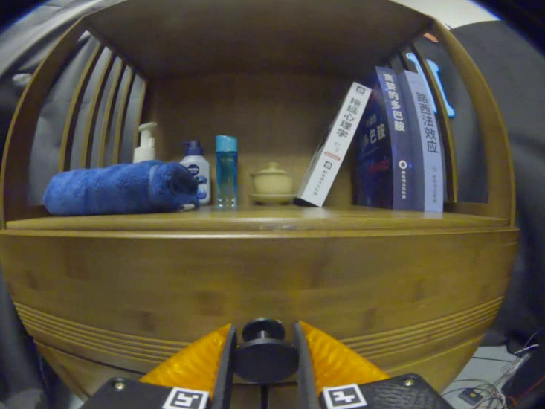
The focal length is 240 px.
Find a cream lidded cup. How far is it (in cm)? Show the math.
Position in the image: (271, 180)
Edges: (252, 184), (294, 184)
Span in the image = 294 − 252 = 42 px
Real span ≈ 7.0 cm
Depth = focal length × real span / span in the image = 240 × 7.0 / 42 = 40.0 cm
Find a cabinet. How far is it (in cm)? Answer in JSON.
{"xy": [260, 278], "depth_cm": 14.0}
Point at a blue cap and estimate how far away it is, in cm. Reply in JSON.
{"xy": [193, 147], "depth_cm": 40.4}
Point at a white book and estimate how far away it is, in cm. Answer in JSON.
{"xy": [333, 143], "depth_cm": 32.3}
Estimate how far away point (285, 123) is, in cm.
47.4
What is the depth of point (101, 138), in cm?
30.2
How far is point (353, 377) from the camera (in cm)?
8.0
